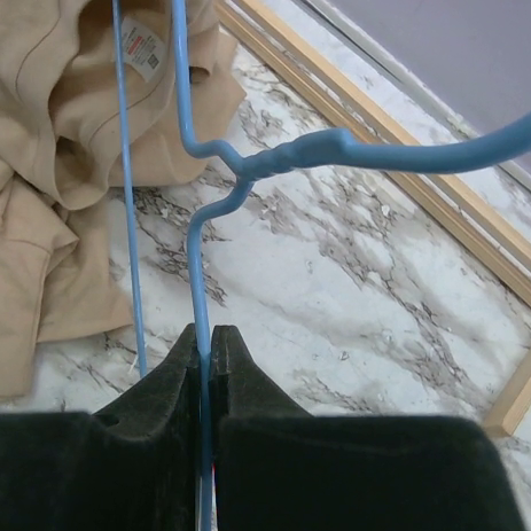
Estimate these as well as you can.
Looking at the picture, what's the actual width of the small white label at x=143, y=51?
3.0 cm
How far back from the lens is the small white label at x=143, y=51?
27.2 cm
